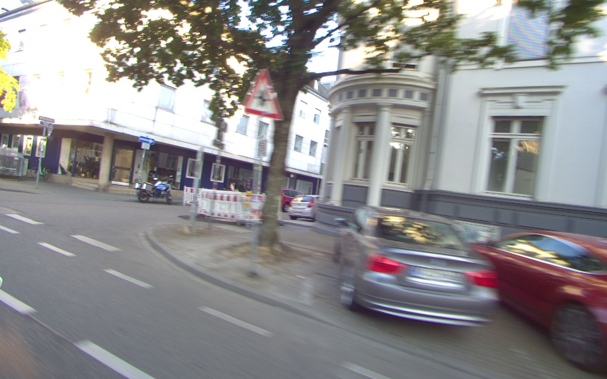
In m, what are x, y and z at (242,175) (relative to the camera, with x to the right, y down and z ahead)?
(-5.29, -1.13, 28.99)

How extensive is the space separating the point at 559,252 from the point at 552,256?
0.15 metres

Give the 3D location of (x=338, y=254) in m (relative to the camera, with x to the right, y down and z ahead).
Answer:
(0.76, 1.36, 7.06)

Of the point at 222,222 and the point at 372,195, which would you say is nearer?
the point at 372,195

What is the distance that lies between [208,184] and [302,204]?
928 cm

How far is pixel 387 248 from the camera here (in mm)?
3852

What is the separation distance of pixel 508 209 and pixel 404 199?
3026 millimetres

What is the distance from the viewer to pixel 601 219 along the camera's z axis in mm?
7989

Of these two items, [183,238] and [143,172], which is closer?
[183,238]

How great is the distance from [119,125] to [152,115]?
2076 mm

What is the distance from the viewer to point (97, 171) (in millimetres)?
21571

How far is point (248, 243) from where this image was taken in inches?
321

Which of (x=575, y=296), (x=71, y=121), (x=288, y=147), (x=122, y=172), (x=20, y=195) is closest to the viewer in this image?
(x=575, y=296)

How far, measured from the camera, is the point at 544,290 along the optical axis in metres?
4.30

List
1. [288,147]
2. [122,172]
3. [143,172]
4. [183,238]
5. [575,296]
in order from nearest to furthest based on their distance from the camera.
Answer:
[575,296], [288,147], [183,238], [143,172], [122,172]

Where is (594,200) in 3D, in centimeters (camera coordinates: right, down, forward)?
(734, 27, 814)

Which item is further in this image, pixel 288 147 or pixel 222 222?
pixel 222 222

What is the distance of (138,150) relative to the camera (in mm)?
21681

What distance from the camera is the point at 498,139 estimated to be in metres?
9.57

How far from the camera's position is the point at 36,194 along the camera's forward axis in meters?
14.9

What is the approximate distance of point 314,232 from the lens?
40.0 feet

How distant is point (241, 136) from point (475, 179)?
1954 centimetres

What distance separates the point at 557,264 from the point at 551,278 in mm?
614
